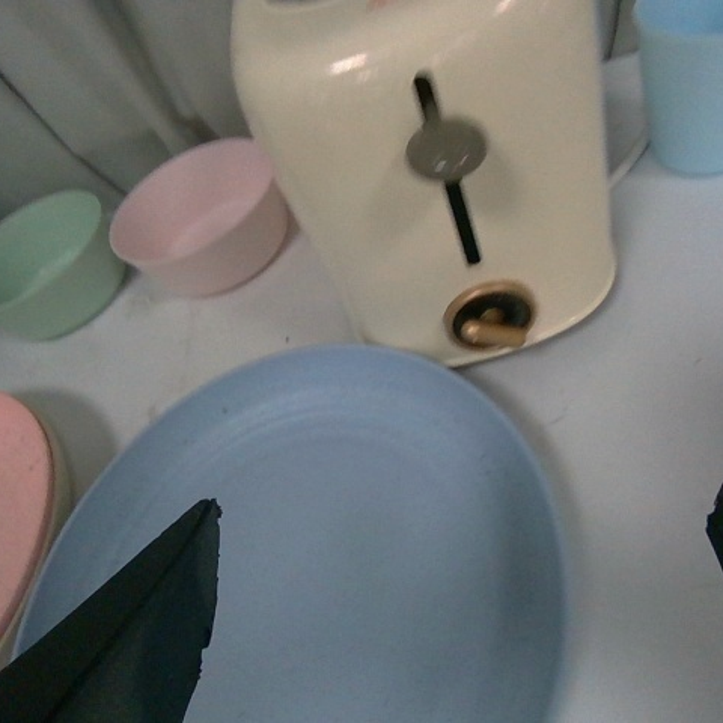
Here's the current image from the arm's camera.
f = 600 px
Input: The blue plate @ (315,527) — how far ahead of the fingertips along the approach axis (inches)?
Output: 5 in
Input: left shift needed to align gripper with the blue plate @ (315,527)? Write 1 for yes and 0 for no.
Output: 1
